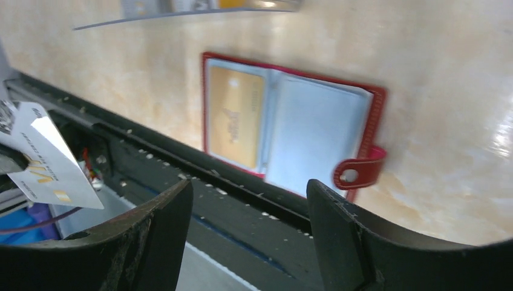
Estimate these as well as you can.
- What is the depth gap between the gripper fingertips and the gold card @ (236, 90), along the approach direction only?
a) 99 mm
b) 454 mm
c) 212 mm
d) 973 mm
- a) 99 mm
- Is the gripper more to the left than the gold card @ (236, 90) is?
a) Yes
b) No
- b) No
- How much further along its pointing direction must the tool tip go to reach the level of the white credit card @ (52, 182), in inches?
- 0.3 in
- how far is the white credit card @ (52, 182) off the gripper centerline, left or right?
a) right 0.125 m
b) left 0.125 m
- b) left 0.125 m
